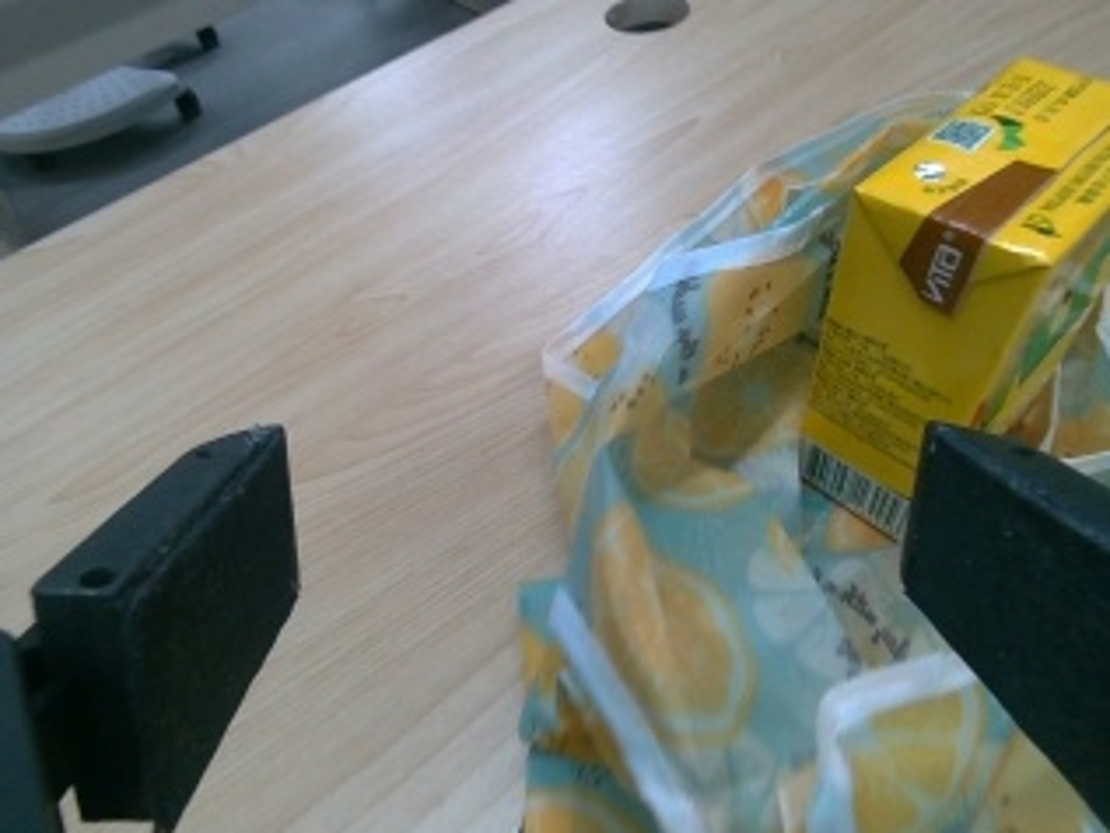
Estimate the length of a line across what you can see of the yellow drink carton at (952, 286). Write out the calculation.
True size: about 11.6 cm
Edges: (835, 494), (1073, 74)
Size in the image = sqrt((1073 - 835)^2 + (494 - 74)^2) = 483 px
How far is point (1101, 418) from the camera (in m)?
0.206
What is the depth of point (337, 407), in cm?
29.0
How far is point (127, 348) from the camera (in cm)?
33.4
